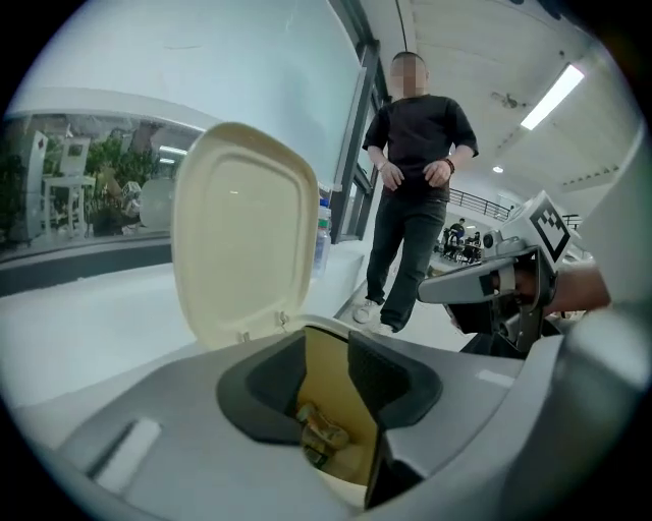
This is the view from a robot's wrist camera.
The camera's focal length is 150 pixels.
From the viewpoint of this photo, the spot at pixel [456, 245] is 452.5 cm away.
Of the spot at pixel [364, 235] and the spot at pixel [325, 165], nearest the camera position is the spot at pixel [325, 165].
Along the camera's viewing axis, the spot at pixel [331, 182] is 106.2 cm out.
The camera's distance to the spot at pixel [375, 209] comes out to 189.2 cm.
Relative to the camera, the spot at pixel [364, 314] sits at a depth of 99.6 cm.
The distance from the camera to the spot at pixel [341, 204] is 110.3 cm.
